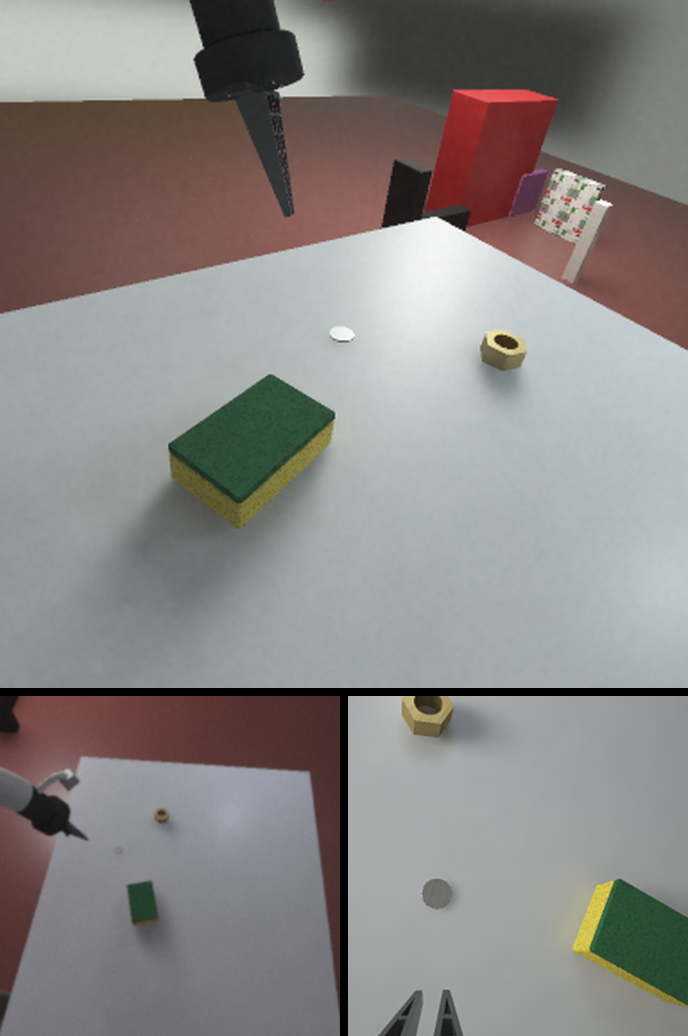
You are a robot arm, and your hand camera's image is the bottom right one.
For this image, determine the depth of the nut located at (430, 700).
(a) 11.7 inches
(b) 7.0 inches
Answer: (a) 11.7 inches
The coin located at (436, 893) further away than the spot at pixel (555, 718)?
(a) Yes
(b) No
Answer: (b) No
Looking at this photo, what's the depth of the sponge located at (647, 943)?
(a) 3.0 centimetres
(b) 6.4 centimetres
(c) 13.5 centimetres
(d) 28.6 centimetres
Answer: (d) 28.6 centimetres
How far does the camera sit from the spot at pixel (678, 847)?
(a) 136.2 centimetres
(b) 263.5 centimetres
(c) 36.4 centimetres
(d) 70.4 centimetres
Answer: (c) 36.4 centimetres
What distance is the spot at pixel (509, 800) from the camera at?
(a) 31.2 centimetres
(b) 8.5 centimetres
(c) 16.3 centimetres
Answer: (a) 31.2 centimetres
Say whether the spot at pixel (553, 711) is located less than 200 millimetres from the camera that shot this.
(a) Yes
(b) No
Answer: (b) No
